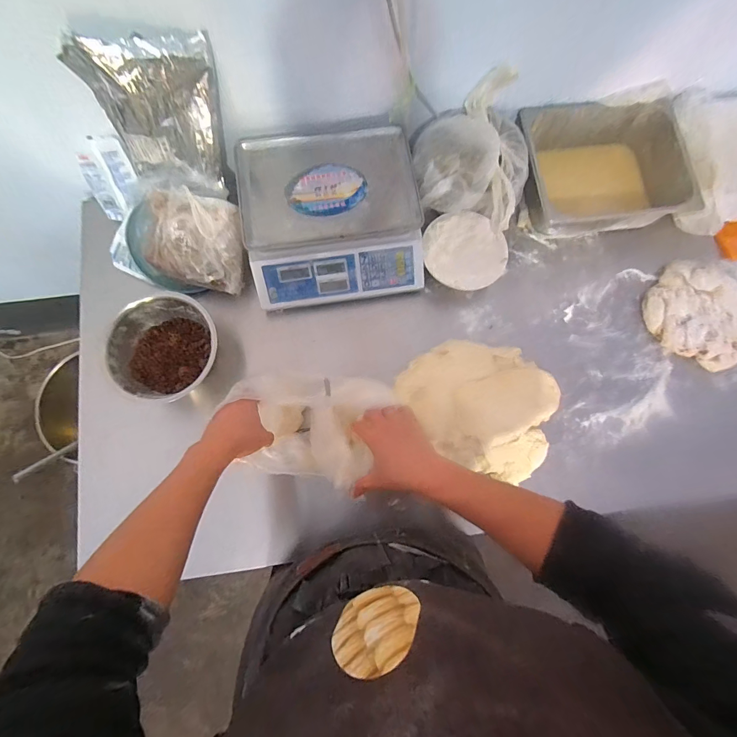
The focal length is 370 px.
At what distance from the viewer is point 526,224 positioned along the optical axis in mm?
809

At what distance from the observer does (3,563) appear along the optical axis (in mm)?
1563

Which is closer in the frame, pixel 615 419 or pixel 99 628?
pixel 99 628

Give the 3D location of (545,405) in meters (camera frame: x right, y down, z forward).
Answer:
(0.342, 0.071, 0.712)

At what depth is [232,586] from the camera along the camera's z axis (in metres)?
1.445

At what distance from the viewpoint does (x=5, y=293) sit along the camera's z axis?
1.502 meters

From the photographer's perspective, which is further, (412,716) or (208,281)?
(208,281)

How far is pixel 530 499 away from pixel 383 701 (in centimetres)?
28.0

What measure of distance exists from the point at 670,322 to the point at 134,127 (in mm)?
1066

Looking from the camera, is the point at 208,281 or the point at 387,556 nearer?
the point at 387,556

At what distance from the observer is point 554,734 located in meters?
0.188

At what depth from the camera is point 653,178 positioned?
83.7cm

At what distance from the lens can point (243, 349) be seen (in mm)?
817

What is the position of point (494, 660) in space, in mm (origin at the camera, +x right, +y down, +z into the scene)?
(84, 194, 245)

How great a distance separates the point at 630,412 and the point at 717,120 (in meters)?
0.733

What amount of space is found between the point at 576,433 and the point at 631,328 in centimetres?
25.7

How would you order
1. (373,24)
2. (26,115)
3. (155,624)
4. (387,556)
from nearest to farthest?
(155,624), (387,556), (373,24), (26,115)

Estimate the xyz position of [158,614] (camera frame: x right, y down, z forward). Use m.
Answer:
(-0.190, 0.222, 0.333)

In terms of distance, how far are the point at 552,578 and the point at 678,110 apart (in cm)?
94.8

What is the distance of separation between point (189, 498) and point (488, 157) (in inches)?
28.69

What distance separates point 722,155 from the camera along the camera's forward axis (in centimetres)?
89.9

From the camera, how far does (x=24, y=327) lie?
1.578 meters

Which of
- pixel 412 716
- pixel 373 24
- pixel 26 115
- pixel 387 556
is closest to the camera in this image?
pixel 412 716
